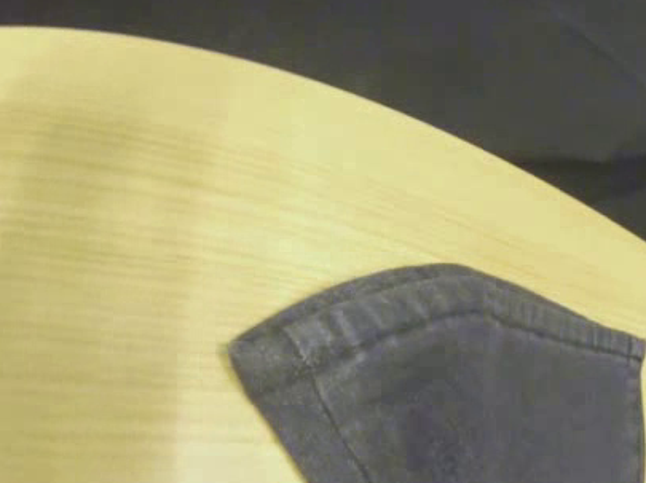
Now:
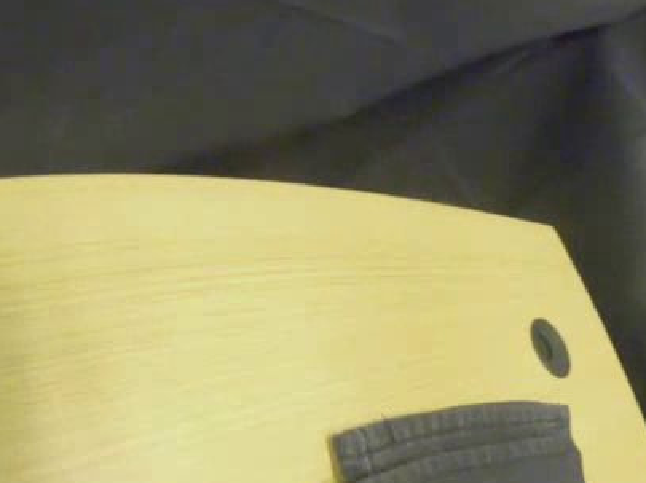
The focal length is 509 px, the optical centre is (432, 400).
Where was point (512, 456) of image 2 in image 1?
out of view
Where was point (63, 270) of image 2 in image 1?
[565, 301]
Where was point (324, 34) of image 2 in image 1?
[617, 90]
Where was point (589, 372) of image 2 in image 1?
out of view
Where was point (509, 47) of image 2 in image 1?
out of view
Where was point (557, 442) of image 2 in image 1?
out of view
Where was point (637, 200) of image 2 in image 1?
out of view
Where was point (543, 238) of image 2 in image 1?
out of view
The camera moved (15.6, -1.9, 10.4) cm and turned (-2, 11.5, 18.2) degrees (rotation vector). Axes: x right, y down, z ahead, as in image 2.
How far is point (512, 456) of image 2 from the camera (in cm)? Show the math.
In image 1: out of view, so can't triangulate
Depth by eye ≈ 34.1 cm
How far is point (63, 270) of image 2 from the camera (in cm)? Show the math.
In image 1: (565, 301)
Lens distortion: too large to triangulate
Depth by eye ≈ 17.4 cm
